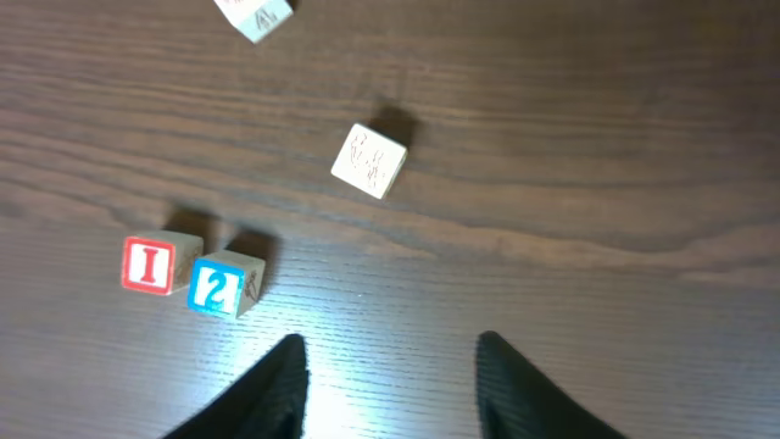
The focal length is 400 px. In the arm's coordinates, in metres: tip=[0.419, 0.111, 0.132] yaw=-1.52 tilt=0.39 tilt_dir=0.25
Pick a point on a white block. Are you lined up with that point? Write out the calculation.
White block: at (369, 160)
Spot straight below the gripper: (406, 265)
Error right in the image ~ -0.019 m
Error up in the image ~ 0.060 m
Image right, in the arm's axes = (cos(yaw), sin(yaw)) = (cos(-1.52), sin(-1.52)) = (0.051, -0.999)
Image up, in the arm's axes = (-sin(yaw), cos(yaw)) = (0.999, 0.051)
Move = error right * image right + error up * image up = -0.019 * (0.051, -0.999) + 0.060 * (0.999, 0.051) = (0.059, 0.022) m
Target = tip + move = (0.419, 0.111) + (0.059, 0.022) = (0.478, 0.133) m
Length of the move = sqrt(0.059**2 + 0.022**2) = 0.063 m
Lined up (within 0.02 m)? 0.063 >= 0.02, so no
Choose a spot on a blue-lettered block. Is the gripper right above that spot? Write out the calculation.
Blue-lettered block: at (226, 272)
Spot straight below the gripper: (406, 265)
Error right in the image ~ -0.098 m
Error up in the image ~ -0.001 m
Image right, in the arm's axes = (cos(yaw), sin(yaw)) = (cos(-1.52), sin(-1.52)) = (0.051, -0.999)
Image up, in the arm's axes = (-sin(yaw), cos(yaw)) = (0.999, 0.051)
Move = error right * image right + error up * image up = -0.098 * (0.051, -0.999) + (-0.001) * (0.999, 0.051) = (-0.006, 0.098) m
Target = tip + move = (0.419, 0.111) + (-0.006, 0.098) = (0.413, 0.209) m
Length of the move = sqrt((-0.006)**2 + 0.098**2) = 0.098 m
Lined up (within 0.02 m)? 0.098 >= 0.02, so no
